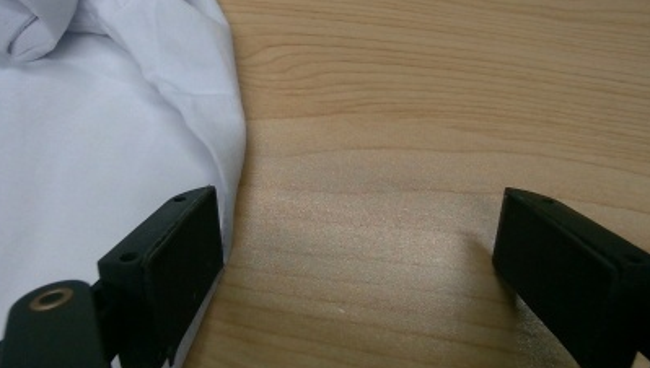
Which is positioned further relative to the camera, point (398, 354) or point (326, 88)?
point (326, 88)

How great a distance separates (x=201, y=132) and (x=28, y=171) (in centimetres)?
6.0

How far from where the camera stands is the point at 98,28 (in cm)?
14.2

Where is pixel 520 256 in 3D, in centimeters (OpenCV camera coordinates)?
(4.4, 1.6, 7.9)

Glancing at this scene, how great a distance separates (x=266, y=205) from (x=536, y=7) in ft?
0.49

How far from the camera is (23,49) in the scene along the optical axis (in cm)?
13.7

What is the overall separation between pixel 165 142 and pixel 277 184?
1.65 inches

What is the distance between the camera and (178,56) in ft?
0.40

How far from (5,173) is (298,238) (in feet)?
0.32

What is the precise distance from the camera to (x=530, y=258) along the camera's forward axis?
76 millimetres

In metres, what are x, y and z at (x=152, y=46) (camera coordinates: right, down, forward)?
(-0.061, -0.049, 0.125)

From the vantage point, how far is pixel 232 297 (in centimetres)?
9.7

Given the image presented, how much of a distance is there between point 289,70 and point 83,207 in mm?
85

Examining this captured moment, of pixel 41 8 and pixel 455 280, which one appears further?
pixel 41 8

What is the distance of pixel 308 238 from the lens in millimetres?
105

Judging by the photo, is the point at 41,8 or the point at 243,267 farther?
the point at 41,8

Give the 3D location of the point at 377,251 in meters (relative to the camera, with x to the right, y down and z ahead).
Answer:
(0.015, 0.020, 0.103)

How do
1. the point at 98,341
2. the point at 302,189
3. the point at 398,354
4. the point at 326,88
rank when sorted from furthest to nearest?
the point at 326,88
the point at 302,189
the point at 398,354
the point at 98,341

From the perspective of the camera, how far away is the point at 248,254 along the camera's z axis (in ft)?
0.34

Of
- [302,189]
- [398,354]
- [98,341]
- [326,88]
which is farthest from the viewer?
[326,88]

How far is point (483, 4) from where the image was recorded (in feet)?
0.52

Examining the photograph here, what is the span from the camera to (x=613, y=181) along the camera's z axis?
11.4 centimetres

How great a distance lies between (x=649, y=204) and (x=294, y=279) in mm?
112
